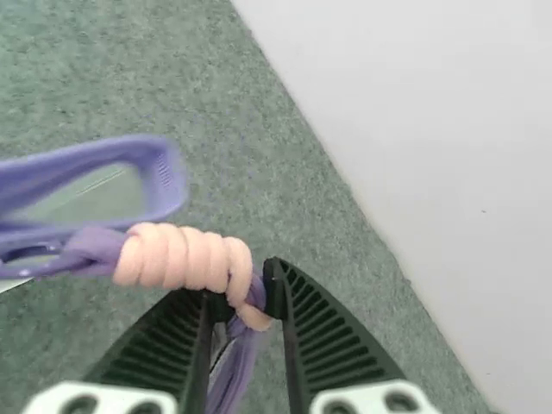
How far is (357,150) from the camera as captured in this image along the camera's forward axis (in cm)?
43.6

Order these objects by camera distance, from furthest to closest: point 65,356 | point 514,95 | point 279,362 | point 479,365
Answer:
point 479,365 → point 279,362 → point 514,95 → point 65,356

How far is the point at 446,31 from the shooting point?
0.31m

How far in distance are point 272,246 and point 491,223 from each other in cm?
21.6

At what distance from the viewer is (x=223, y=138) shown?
1.266ft

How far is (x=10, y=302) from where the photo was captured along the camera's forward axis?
26.1cm

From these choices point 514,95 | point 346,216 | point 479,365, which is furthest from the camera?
point 479,365

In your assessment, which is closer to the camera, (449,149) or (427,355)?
(449,149)

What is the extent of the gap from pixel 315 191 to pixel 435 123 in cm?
14.2

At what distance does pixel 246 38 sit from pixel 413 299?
37.1 cm

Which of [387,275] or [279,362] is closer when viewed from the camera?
[279,362]

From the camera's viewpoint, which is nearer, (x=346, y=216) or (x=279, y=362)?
(x=279, y=362)

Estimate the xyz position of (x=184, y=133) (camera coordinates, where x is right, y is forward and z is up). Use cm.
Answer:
(-9.4, 36.2, 6.9)

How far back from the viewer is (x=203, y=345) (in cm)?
9.0

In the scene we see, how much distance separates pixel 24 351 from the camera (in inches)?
10.20

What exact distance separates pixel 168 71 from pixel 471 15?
10.30 inches

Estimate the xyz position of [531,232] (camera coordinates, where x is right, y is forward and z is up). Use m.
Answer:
(0.230, 0.364, -0.023)

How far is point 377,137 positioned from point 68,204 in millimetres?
295

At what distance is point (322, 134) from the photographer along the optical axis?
1.494ft

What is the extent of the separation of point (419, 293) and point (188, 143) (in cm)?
34.0

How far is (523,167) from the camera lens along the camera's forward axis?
335 mm

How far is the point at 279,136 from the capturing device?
426 mm

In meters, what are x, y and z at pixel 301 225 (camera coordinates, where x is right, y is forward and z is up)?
(0.018, 0.416, -0.019)
